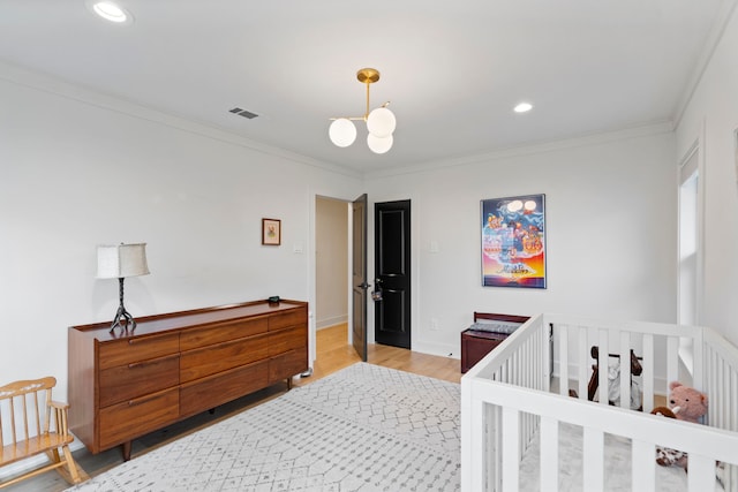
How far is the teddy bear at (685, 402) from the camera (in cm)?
162.6
